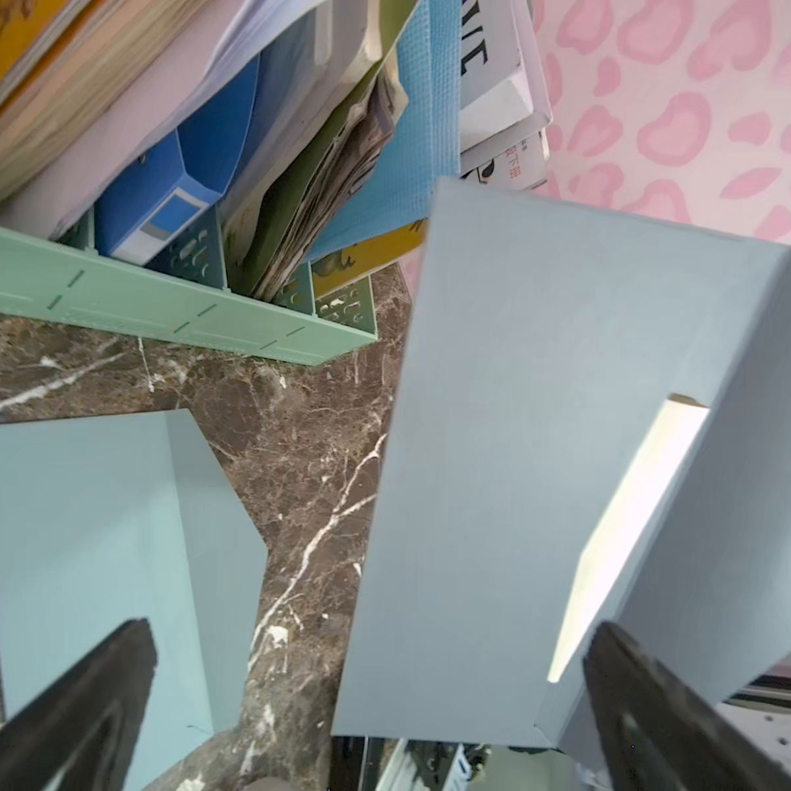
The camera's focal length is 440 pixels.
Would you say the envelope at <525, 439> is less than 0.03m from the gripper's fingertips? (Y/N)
N
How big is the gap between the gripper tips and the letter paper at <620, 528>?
~0.101m
